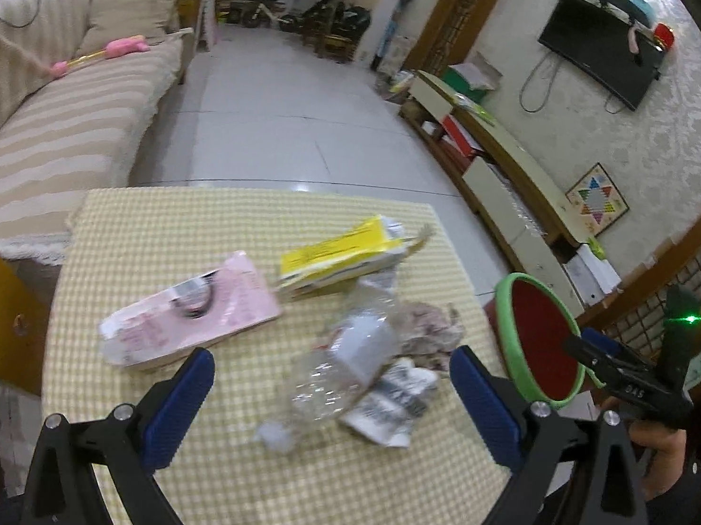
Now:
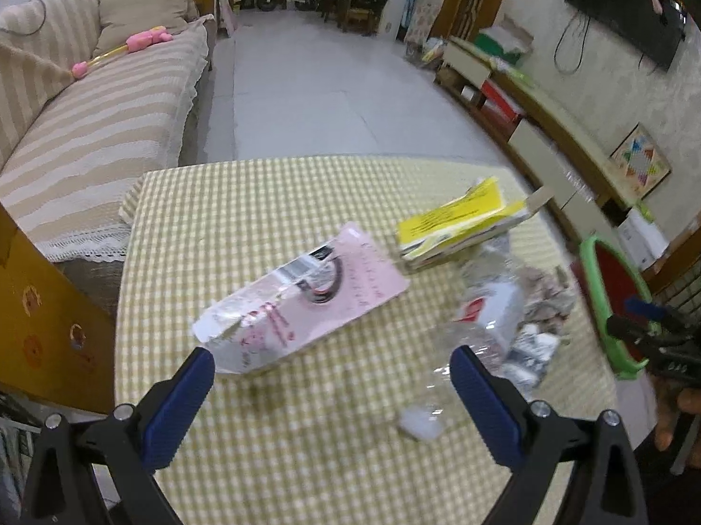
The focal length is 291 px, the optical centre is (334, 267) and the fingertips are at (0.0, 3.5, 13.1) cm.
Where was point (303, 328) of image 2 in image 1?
[174, 337]
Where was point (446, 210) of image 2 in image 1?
[325, 245]
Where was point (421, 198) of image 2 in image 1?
[322, 232]
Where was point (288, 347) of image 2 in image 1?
[160, 351]
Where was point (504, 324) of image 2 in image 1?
[362, 356]
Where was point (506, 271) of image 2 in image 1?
[376, 306]
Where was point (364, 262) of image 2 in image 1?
[239, 288]
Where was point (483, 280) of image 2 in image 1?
[349, 312]
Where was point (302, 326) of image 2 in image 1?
[174, 335]
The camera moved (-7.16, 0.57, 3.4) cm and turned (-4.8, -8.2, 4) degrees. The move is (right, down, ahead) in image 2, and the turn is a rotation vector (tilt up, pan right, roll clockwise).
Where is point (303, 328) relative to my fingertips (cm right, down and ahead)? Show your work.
Same point in image 1: (174, 337)
Lens distortion: too large to triangulate
Depth by eye ~ 18.1 cm
Right of the camera = (x - centre x) * depth / focal length = (303 - 334) * 18.1 / 291 = -1.9 cm
Down from the camera = (y - centre y) * depth / focal length = (328 - 267) * 18.1 / 291 = 3.8 cm
Offset = (right, down, depth) - fingertips = (-1.9, 3.8, 18.1) - (0.0, 3.5, 13.1) = (-1.9, 0.3, 5.0) cm
Between the fingers? no
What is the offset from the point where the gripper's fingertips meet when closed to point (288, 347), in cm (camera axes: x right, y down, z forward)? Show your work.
Same point in image 1: (160, 351)
Lens distortion: too large to triangulate
Depth by eye ~ 17.8 cm
Right of the camera ~ -2.9 cm
Down from the camera ~ 5.1 cm
Offset = (right, down, depth) - fingertips = (-2.9, 5.1, 17.8) - (0.0, 3.5, 13.1) = (-2.9, 1.6, 4.7) cm
Between the fingers? no
